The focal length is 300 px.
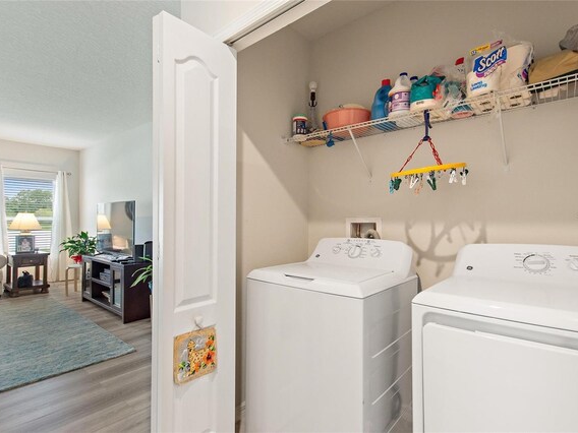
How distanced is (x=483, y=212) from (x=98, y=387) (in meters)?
2.79

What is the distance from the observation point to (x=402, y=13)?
1813 mm

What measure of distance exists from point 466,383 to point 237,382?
1.17 m

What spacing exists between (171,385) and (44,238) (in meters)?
5.46

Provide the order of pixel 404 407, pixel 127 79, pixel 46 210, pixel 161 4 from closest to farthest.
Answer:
pixel 404 407, pixel 161 4, pixel 127 79, pixel 46 210

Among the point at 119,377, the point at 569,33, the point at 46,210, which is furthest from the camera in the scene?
the point at 46,210

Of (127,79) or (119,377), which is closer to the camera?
(119,377)

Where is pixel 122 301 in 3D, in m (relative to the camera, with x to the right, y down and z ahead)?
(-1.98, 1.01, 3.59)

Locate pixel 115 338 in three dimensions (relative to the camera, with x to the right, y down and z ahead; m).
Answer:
(-1.78, 1.26, 3.09)

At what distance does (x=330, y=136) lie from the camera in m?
1.83

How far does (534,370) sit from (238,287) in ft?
4.19

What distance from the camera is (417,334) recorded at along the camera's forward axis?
3.39 ft

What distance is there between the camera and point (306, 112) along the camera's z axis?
7.07 ft

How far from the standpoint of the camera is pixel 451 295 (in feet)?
3.31

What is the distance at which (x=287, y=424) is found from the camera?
1.37 meters

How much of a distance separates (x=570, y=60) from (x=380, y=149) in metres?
0.91

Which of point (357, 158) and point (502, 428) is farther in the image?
point (357, 158)

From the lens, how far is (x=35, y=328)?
10.8 ft

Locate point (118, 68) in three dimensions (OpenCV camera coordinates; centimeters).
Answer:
(-162, -140, 286)

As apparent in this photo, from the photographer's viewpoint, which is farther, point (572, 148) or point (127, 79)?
point (127, 79)

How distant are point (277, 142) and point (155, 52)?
90 cm

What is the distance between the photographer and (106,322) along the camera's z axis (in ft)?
11.8

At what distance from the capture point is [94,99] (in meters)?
3.54
